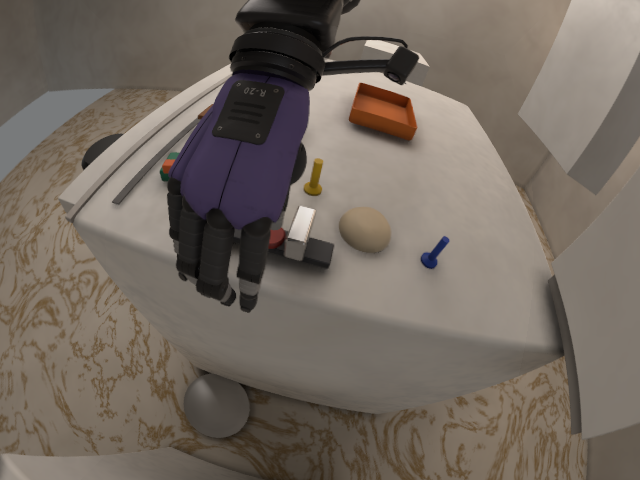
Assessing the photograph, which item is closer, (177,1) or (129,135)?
(129,135)

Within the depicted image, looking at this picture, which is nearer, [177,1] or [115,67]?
[177,1]

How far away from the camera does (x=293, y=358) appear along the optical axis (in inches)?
17.30

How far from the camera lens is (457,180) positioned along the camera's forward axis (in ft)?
1.560

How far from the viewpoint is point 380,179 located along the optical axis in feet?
1.383

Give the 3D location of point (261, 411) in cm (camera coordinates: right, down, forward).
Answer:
(-22.4, 65.8, 89.0)

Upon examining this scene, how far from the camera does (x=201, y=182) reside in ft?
0.449

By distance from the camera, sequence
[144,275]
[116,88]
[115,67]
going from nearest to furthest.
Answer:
1. [144,275]
2. [115,67]
3. [116,88]

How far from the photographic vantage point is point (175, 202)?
15.2 cm

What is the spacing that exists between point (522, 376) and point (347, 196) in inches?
61.77

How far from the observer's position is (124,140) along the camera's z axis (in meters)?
0.393

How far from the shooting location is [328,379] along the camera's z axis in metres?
0.523

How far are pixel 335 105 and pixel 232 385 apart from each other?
0.994 metres

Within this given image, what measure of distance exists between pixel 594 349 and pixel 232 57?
492 millimetres

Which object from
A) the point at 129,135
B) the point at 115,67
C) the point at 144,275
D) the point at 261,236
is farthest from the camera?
the point at 115,67

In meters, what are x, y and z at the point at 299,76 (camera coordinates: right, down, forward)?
(-0.013, -0.100, 0.146)

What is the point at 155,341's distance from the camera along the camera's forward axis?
961mm

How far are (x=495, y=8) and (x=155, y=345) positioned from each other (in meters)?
3.101

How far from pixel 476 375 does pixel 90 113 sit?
357.1 cm

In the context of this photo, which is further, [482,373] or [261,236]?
[482,373]

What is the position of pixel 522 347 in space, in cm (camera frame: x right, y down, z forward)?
(27.1, 14.4, 27.6)

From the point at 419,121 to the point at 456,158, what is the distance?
157mm

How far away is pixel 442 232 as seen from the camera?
372 millimetres
